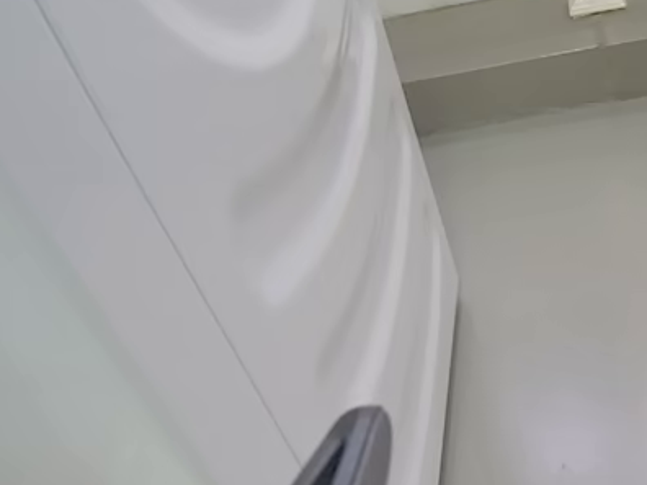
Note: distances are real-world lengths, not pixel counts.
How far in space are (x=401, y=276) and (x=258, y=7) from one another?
230mm

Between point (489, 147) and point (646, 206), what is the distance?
0.265 metres

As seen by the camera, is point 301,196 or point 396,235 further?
point 396,235

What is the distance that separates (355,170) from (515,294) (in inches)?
11.95

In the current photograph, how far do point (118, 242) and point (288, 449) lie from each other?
0.424ft

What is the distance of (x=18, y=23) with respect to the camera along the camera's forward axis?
0.843ft

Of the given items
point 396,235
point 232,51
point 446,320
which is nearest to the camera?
point 232,51

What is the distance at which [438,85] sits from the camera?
109.2 cm

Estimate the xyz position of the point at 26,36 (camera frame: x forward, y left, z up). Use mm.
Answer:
(258, 80, 55)

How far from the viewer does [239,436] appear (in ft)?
1.051

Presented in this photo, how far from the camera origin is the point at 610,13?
3.580 feet

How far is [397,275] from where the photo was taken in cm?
58.8

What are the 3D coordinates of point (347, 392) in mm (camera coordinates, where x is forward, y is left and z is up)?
(441, -11, -82)

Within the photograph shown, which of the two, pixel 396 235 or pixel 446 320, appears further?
pixel 446 320

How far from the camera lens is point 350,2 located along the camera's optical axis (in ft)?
1.975

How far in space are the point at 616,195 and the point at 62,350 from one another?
0.713m

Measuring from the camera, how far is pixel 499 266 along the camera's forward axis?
0.817 m

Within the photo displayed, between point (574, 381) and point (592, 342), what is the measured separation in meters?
0.049

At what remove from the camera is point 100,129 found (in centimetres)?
28.2

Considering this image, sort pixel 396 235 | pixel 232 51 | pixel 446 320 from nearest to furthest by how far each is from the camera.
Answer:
pixel 232 51 → pixel 396 235 → pixel 446 320

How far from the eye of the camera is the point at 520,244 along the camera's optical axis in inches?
33.05

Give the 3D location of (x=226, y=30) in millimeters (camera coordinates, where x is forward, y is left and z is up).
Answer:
(388, 40, 91)

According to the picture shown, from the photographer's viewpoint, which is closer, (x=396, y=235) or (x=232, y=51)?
(x=232, y=51)
